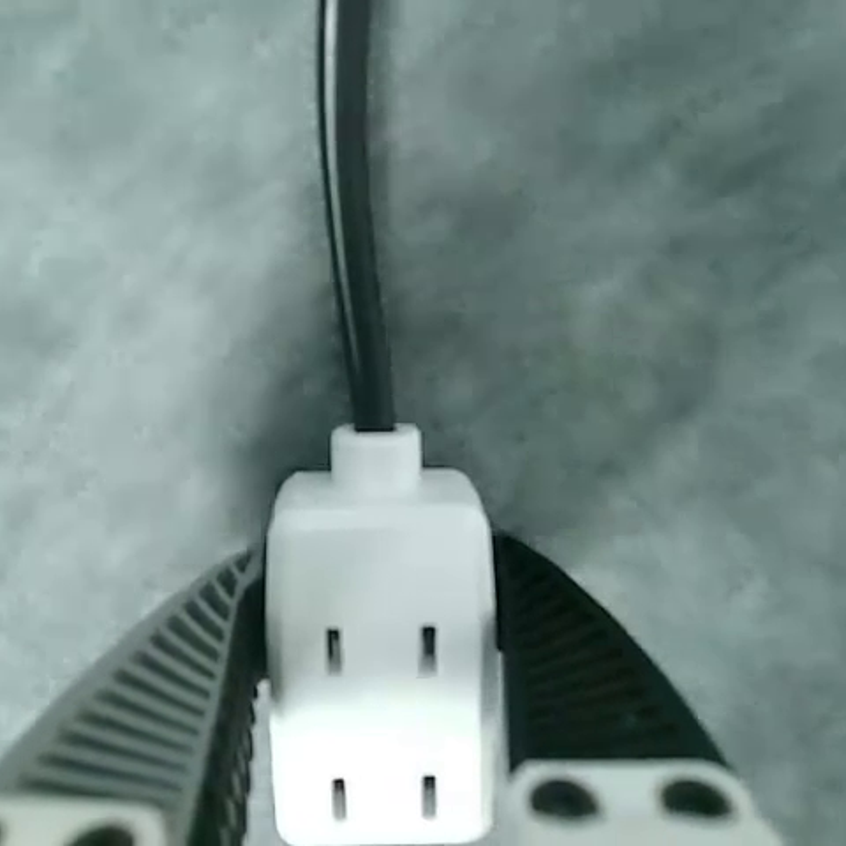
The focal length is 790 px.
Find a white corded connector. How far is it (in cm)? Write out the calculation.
Position in the image: (381, 651)
Edges: (266, 637), (494, 633)
Span in pixels = sqrt((494 - 266)^2 + (637 - 633)^2) = 228 px
True span ≈ 2.9 cm
Distance = focal length * true span / span in pixels = 790 * 2.9 / 228 = 10.0 cm
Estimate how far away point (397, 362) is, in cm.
11.0
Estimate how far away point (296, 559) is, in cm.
9.9
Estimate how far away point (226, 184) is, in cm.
9.9
